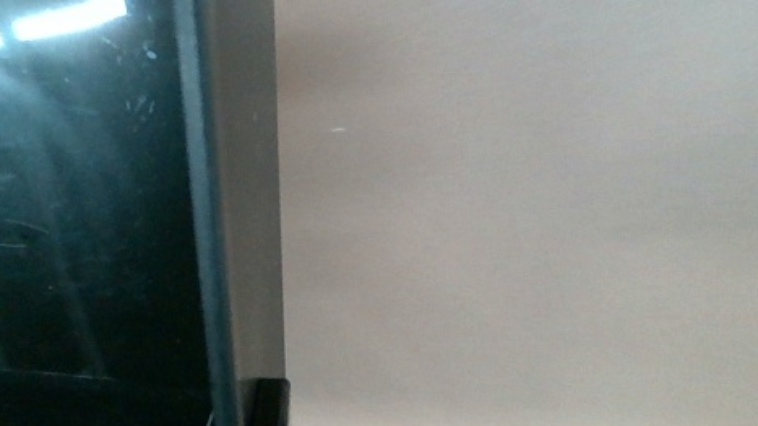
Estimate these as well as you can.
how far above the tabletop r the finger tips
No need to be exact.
14 centimeters

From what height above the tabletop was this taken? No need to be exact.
28 centimeters

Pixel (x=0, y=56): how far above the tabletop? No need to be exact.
8 centimeters

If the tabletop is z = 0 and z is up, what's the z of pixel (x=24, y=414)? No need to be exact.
10 centimeters

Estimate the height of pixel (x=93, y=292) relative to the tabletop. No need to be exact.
8 centimeters

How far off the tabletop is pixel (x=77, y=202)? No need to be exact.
8 centimeters

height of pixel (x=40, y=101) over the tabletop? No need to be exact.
8 centimeters

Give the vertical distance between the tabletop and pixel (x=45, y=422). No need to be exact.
10 centimeters

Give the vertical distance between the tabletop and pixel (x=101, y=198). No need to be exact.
8 centimeters

